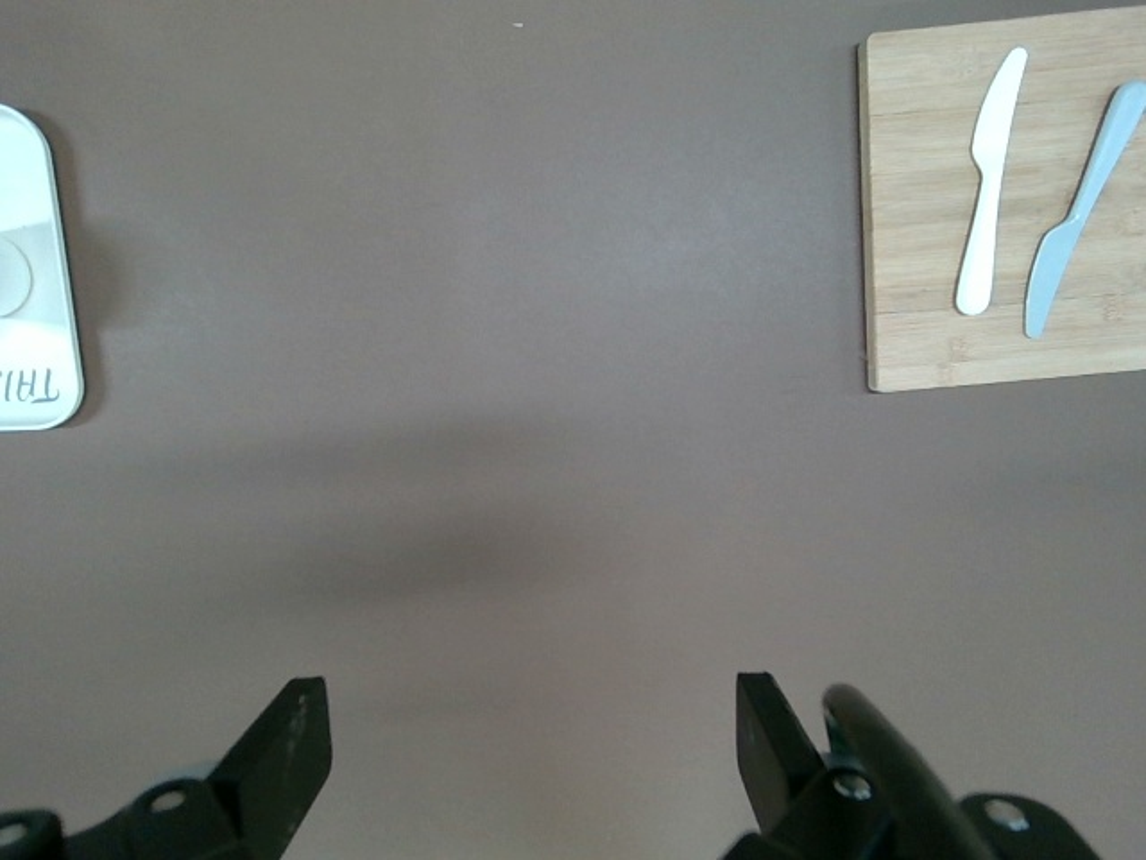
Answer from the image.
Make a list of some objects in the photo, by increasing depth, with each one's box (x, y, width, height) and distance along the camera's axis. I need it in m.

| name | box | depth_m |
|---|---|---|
| light blue plastic knife | [1024, 81, 122, 258] | 0.451 |
| wooden cutting board | [860, 7, 286, 384] | 0.458 |
| white plastic knife | [954, 47, 74, 268] | 0.460 |

